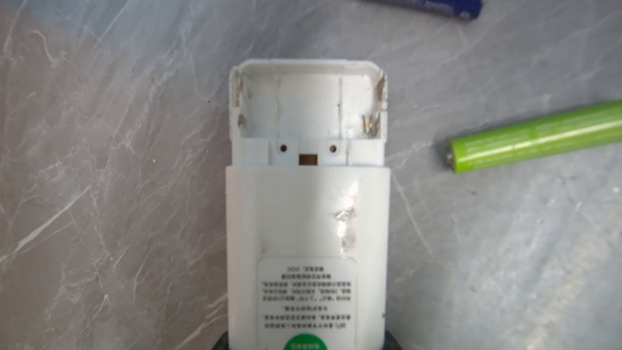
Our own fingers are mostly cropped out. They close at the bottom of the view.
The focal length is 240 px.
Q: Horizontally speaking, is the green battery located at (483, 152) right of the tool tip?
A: yes
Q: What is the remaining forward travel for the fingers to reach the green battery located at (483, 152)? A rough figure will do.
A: roughly 0.01 m
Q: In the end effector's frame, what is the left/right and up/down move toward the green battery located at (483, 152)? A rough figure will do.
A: right by 0.05 m, then up by 0.07 m
